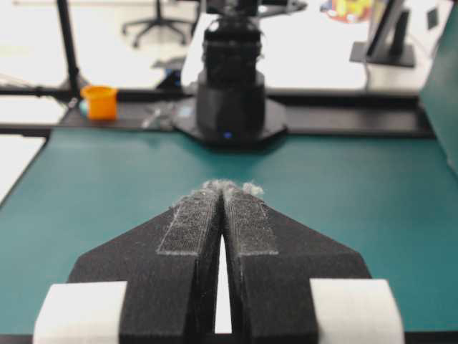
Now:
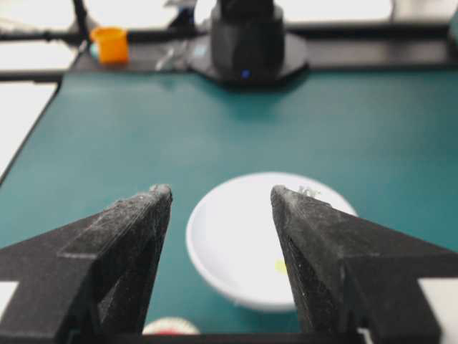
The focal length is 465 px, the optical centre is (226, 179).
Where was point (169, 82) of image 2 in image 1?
[155, 140]
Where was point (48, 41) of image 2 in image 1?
[39, 96]
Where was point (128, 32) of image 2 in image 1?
[117, 92]
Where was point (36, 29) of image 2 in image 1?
[28, 84]
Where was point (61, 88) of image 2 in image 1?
[49, 142]
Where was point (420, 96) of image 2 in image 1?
[391, 162]
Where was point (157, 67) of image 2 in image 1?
[144, 125]
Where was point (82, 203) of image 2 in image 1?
[63, 255]
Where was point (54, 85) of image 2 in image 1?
[42, 139]
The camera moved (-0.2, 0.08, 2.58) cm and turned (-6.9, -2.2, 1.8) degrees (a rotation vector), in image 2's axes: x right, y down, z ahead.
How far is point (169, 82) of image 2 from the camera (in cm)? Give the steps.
Same point in image 1: (155, 140)
Lens distortion: small
Without the rotation = (155, 140) rotated by (6.9, 2.2, -1.8) degrees = (170, 85)
Disparity in y = 85 - 82 = 3 px, too small to triangulate
Depth by eye ≈ 79.5 cm
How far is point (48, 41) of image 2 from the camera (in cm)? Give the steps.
Same point in image 1: (39, 96)
Lens distortion: small
Without the rotation = (39, 96) rotated by (6.9, 2.2, -1.8) degrees = (51, 44)
Disparity in x = 51 - 48 = 3 px, too small to triangulate
Depth by eye ≈ 97.2 cm
